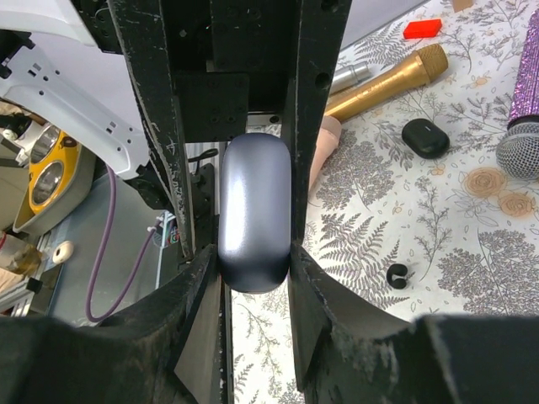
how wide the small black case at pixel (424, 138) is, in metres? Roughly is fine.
0.04m
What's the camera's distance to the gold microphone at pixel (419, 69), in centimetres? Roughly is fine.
48cm
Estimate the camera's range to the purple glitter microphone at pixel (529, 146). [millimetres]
335mm
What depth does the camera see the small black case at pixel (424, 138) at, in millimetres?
435mm
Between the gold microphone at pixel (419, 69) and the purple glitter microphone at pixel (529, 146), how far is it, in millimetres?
197mm
